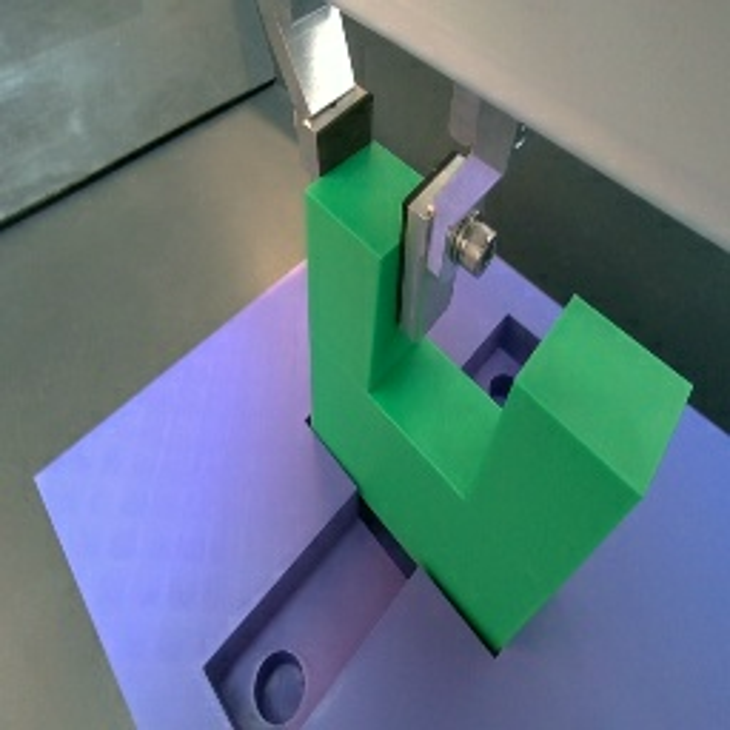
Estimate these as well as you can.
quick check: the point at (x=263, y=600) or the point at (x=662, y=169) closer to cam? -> the point at (x=662, y=169)
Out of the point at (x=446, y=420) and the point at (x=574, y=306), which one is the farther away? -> the point at (x=446, y=420)
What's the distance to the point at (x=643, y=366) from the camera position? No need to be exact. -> 105 millimeters
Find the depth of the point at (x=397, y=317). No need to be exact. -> 141 millimeters
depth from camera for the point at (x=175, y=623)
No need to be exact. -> 160 millimeters
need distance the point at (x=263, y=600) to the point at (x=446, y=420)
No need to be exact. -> 85 millimeters
